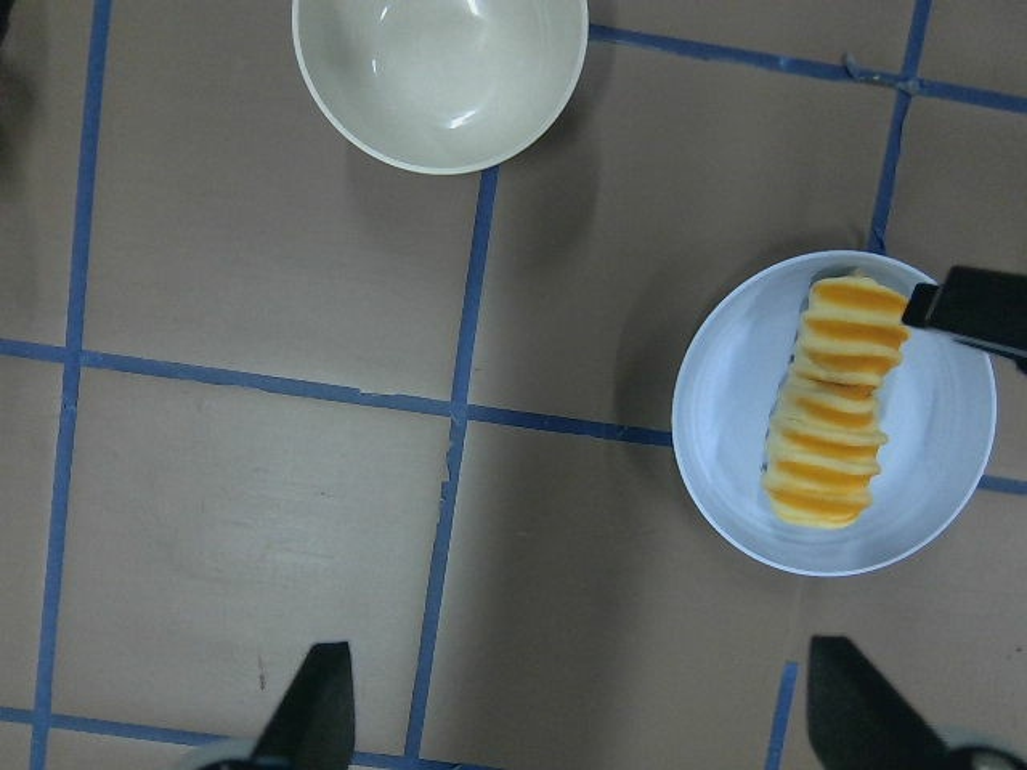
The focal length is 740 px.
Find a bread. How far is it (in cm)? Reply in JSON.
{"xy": [825, 437], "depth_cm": 43.5}
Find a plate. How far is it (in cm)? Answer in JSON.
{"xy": [939, 408], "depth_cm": 47.4}
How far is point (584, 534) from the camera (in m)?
0.484
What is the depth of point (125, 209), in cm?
45.3
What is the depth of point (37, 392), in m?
0.463
